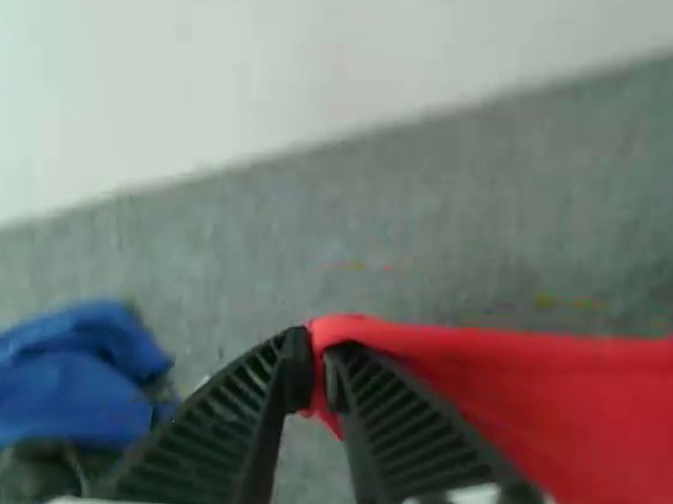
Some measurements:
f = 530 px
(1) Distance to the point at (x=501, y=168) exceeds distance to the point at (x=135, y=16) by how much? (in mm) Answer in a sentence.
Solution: The point at (x=501, y=168) is more remote from the camera than the point at (x=135, y=16) by 105 millimetres.
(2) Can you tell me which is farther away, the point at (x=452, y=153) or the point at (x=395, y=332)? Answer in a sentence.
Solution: Of the pair the point at (x=452, y=153) and the point at (x=395, y=332), the one farther out is the point at (x=452, y=153).
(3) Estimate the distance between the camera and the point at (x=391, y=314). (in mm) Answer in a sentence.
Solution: From the lens, the point at (x=391, y=314) is about 432 millimetres away.
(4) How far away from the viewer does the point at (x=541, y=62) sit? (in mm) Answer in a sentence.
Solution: The point at (x=541, y=62) lies at roughly 543 millimetres from the camera.
